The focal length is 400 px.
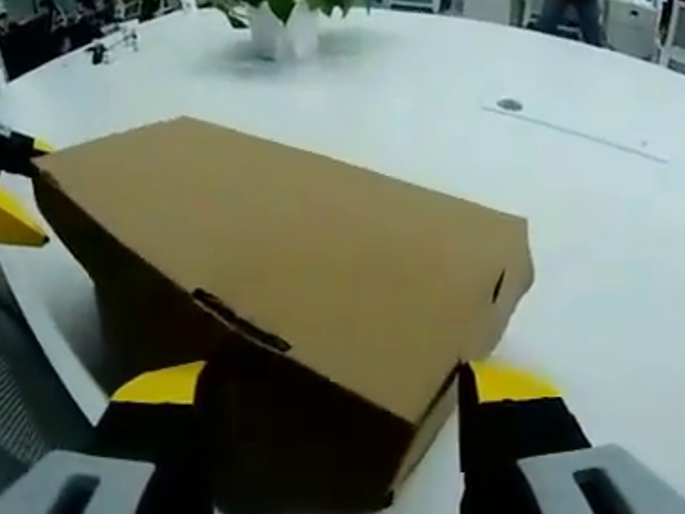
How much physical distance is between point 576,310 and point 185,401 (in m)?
0.28

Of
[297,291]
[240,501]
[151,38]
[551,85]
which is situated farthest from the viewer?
[151,38]

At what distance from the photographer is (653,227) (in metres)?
0.31

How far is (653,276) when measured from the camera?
272 millimetres

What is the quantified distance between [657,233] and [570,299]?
0.15 metres

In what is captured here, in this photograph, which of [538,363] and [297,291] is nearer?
[297,291]

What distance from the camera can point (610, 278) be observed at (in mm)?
280

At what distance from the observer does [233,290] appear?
13.8cm

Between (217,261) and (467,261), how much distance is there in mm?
95

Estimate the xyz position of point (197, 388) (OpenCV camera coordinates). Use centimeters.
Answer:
(-3.8, 3.6, 9.8)

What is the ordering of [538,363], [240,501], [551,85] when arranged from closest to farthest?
[240,501]
[538,363]
[551,85]

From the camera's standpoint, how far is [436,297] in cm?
13.3

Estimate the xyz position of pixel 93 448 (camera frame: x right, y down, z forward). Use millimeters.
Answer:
(-53, 45, 68)

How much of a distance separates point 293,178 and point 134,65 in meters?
0.94

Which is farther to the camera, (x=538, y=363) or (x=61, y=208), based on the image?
(x=538, y=363)

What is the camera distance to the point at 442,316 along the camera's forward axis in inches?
4.98

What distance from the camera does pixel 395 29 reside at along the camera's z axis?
86.7 cm

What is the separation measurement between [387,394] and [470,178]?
331 millimetres

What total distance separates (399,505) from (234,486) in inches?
3.56

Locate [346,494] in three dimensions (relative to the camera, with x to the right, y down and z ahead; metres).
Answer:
(0.003, 0.133, 0.193)

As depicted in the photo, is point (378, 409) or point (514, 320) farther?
point (514, 320)

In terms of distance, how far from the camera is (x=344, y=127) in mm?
488

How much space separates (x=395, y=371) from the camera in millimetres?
113
